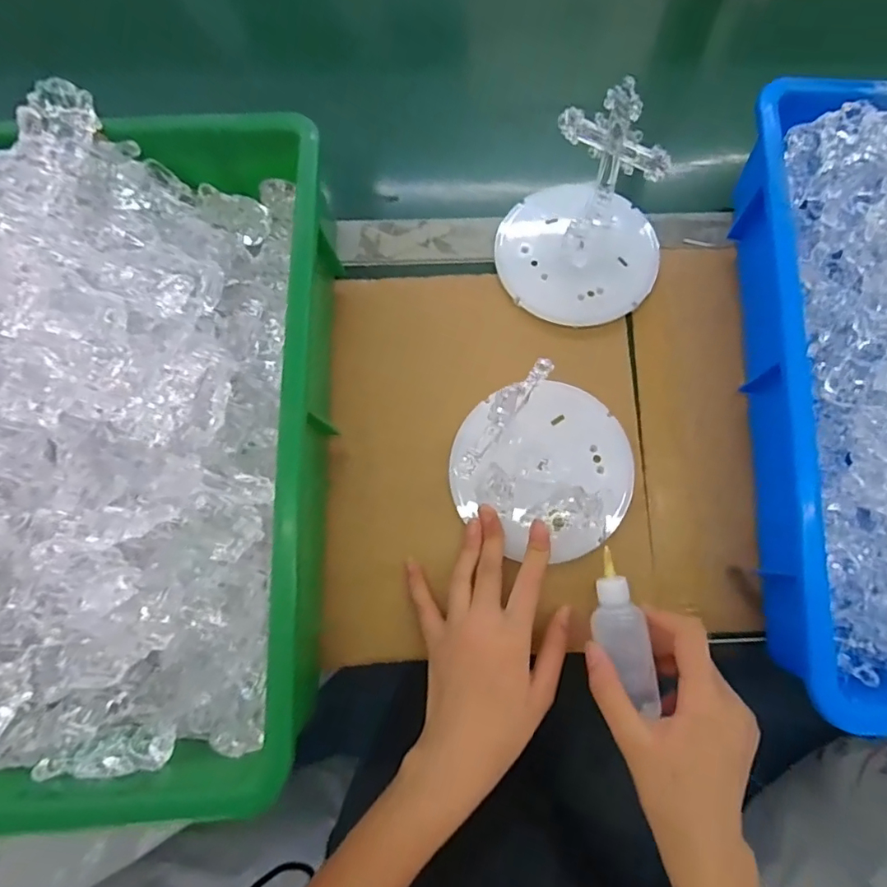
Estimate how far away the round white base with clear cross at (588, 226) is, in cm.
39.0
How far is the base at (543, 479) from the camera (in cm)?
38.5
